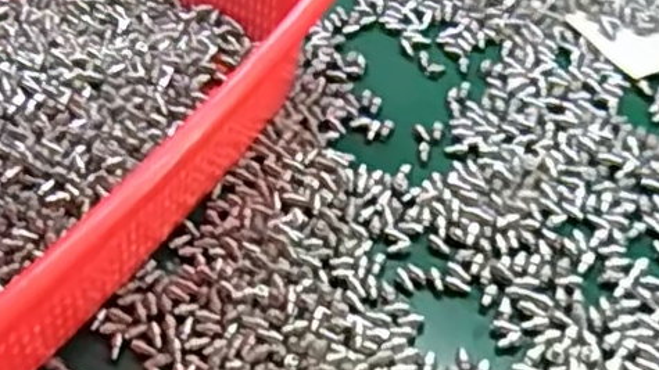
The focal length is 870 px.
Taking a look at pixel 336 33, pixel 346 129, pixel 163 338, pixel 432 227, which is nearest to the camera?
pixel 163 338

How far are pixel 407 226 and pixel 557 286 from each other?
0.195ft

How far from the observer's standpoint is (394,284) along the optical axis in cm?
34.7

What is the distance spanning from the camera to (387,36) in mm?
445

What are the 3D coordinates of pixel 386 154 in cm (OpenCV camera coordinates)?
(2.4, -1.4, 39.1)

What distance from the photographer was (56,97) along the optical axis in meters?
0.360

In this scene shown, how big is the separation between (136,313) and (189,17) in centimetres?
17.2

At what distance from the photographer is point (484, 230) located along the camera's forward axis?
361mm

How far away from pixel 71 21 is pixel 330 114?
141 millimetres

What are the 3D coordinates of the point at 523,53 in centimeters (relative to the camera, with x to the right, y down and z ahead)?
(9.3, -6.5, 43.6)

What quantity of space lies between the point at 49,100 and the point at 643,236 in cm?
24.6

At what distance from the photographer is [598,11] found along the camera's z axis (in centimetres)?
45.1

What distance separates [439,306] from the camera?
1.125 ft

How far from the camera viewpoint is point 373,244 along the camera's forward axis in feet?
1.172

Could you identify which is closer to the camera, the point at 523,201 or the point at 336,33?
the point at 523,201

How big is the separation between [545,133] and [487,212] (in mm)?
57

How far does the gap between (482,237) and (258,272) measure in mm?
90

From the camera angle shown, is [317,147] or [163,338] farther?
[317,147]

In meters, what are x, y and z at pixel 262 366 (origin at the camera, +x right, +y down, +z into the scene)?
(-0.024, 0.064, 0.312)

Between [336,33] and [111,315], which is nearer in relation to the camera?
[111,315]

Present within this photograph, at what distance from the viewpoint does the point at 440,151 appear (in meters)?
0.394

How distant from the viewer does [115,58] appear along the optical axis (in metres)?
0.394

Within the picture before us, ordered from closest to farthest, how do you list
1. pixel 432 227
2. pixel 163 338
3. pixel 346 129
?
pixel 163 338
pixel 432 227
pixel 346 129
